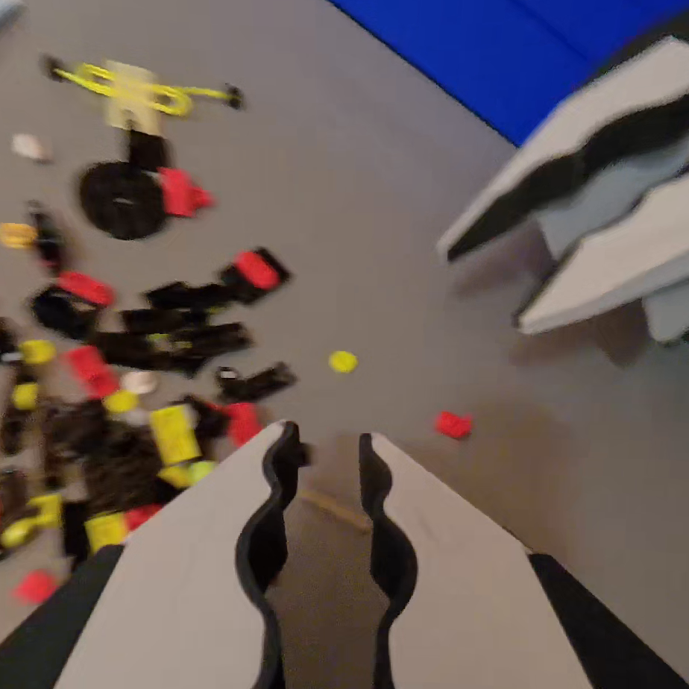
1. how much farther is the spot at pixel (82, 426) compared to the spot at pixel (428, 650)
4.1 inches
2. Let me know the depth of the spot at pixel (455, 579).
3.3 inches
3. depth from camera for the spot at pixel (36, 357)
7.3 inches
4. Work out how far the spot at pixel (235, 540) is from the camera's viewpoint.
3.6 inches
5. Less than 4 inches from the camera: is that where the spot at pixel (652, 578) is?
no
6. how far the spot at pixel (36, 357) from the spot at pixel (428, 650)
6.2 inches
